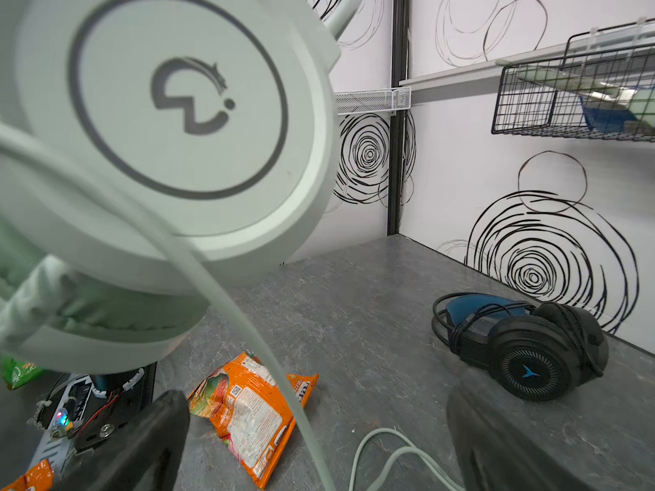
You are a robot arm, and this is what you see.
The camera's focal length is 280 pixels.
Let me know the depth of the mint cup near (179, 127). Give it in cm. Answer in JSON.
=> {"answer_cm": 6.9}
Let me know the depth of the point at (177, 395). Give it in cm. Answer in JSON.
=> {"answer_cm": 8.7}
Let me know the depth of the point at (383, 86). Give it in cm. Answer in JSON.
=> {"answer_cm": 81.5}
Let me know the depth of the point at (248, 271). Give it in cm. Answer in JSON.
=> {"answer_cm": 7.9}
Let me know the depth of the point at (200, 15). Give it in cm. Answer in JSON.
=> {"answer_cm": 7.3}
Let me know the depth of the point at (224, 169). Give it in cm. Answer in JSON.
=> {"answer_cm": 7.4}
